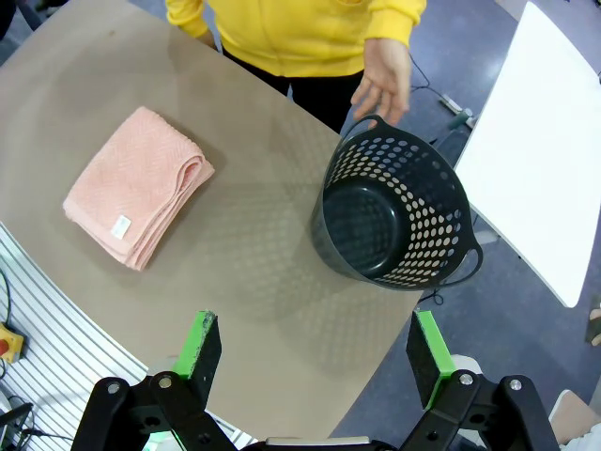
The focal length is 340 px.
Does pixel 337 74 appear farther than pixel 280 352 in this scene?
Yes

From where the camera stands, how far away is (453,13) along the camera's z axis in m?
2.028

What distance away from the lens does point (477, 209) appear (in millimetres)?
747

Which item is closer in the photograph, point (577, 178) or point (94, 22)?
point (94, 22)

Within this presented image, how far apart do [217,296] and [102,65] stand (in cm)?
59.0

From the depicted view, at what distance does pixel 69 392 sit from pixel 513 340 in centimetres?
210.8

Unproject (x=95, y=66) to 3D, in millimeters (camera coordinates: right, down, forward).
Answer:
(-480, -386, 623)

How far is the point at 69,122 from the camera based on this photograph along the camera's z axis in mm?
594

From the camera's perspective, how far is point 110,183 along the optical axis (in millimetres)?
538

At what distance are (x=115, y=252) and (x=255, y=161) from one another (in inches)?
12.49

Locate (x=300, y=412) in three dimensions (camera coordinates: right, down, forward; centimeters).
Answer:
(-0.3, 34.7, 59.0)

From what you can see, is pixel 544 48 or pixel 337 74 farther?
pixel 544 48

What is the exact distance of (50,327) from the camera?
642 millimetres

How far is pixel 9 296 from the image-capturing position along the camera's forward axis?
0.629m

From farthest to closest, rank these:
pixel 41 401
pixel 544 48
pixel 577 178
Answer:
1. pixel 544 48
2. pixel 577 178
3. pixel 41 401

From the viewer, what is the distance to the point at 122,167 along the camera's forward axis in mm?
546

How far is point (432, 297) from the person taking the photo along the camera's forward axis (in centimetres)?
160.9

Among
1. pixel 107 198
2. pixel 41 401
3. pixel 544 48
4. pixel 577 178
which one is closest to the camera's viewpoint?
pixel 107 198

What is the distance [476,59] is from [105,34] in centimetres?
230.3

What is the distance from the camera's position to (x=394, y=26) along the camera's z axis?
415 millimetres

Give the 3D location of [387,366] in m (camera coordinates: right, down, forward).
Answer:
(0.422, 0.663, 1.551)

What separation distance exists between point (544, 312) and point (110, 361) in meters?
2.278

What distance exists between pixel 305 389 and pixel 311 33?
661 mm
